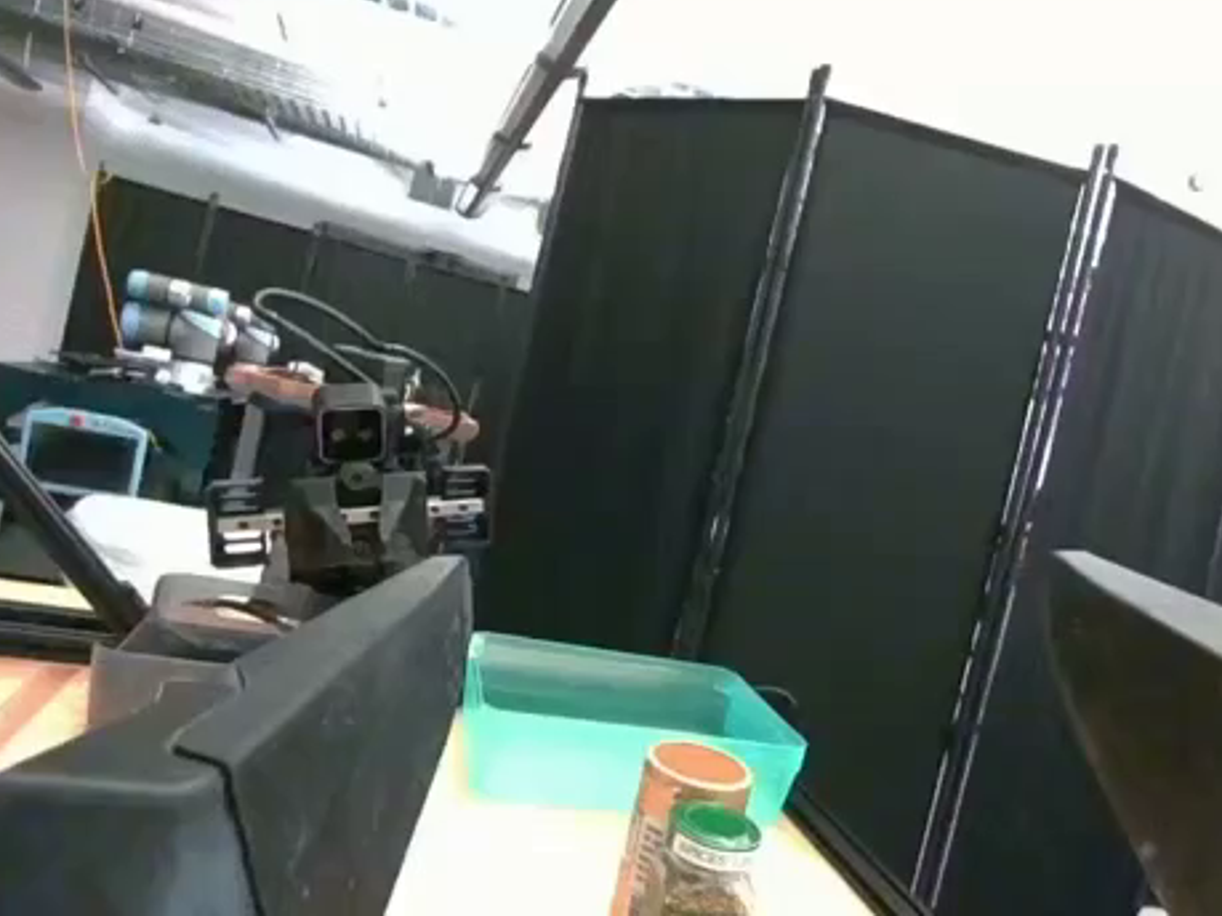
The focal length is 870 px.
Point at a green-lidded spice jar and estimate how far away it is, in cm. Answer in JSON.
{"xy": [717, 837], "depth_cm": 38.6}
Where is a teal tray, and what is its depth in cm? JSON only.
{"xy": [603, 688], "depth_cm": 79.6}
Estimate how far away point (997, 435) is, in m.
1.595
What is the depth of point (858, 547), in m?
1.587
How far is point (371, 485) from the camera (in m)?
0.557
